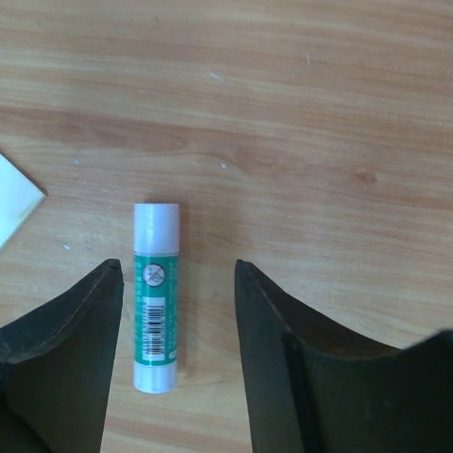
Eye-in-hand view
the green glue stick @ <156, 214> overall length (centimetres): 8
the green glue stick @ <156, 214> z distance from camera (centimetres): 17
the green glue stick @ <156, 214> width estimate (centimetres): 2
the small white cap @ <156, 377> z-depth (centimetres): 17
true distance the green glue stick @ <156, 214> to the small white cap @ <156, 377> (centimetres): 7
